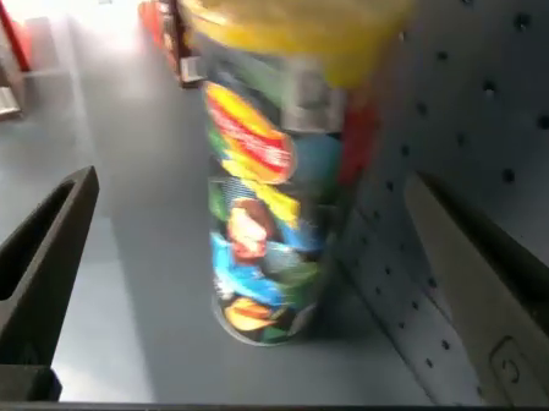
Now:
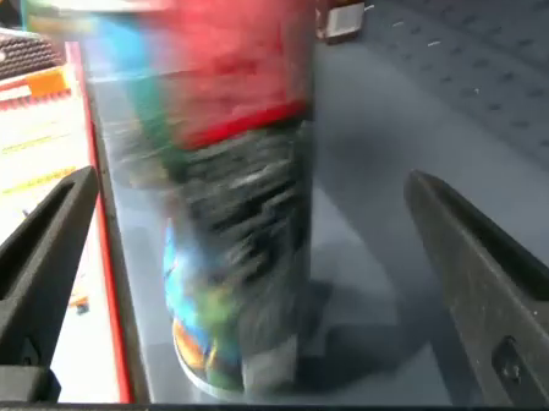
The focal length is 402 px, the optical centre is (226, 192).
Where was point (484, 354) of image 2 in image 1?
on the gripper
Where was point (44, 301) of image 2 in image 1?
on the gripper
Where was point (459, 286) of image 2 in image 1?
on the gripper
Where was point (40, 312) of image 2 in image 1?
on the gripper
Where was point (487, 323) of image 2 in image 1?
on the gripper
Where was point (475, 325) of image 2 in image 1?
on the gripper
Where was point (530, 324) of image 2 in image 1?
on the gripper
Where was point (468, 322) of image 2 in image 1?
on the gripper
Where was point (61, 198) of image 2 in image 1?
on the gripper
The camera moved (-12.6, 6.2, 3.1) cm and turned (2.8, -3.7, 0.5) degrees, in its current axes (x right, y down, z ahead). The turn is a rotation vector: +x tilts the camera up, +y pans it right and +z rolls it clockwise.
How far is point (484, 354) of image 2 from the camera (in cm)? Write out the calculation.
Same point in image 1: it moves with the camera, so can't triangulate
Estimated depth ≈ 8.4 cm
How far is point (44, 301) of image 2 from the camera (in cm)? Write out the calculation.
Same point in image 1: it moves with the camera, so can't triangulate
Estimated depth ≈ 8.4 cm
